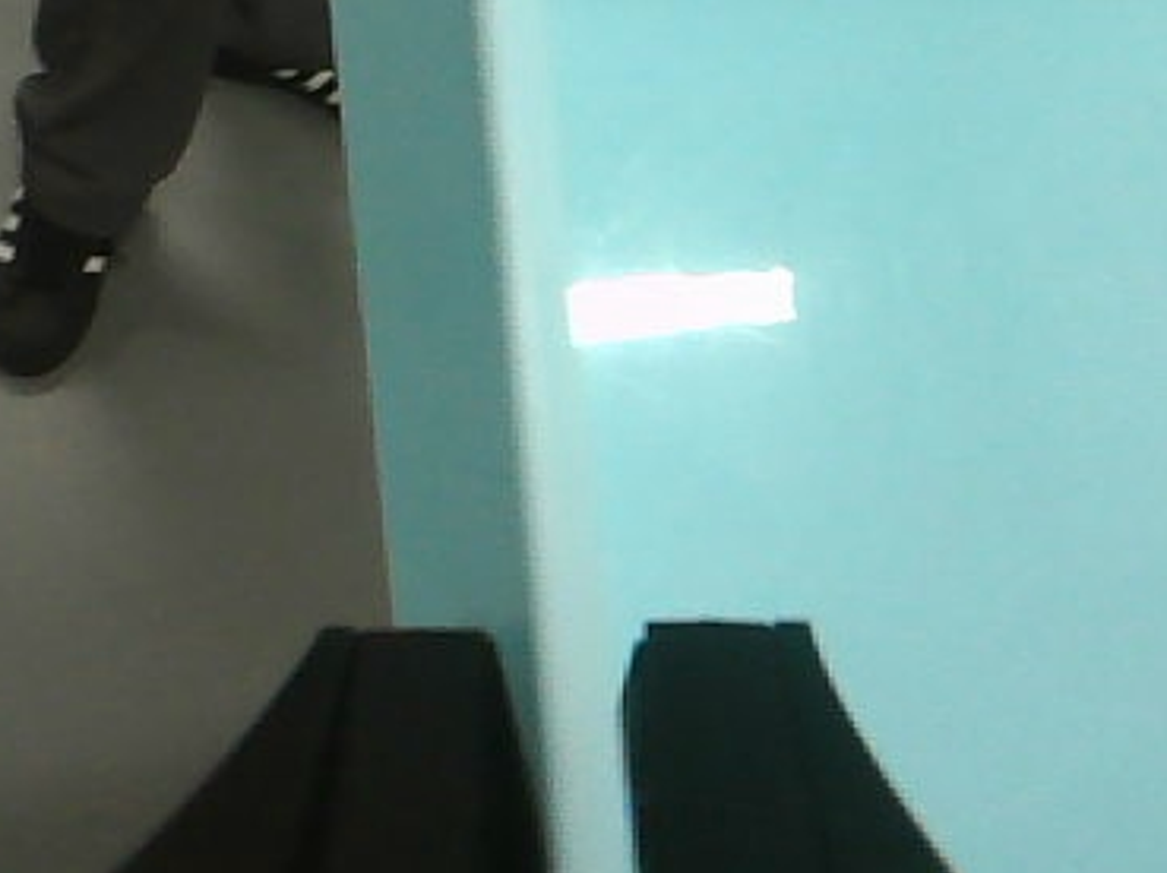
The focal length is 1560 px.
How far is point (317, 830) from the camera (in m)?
0.09
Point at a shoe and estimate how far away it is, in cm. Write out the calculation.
Pixel: (42, 283)
Edges: (3, 372), (66, 227)
Size in pixels = sqrt((66 - 3)^2 + (372 - 227)^2) = 158 px
Actual size: about 14.7 cm
Depth = focal length * actual size / size in pixels = 1560 * 14.7 / 158 = 145.1 cm
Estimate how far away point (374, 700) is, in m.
0.10
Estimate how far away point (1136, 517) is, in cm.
23.1
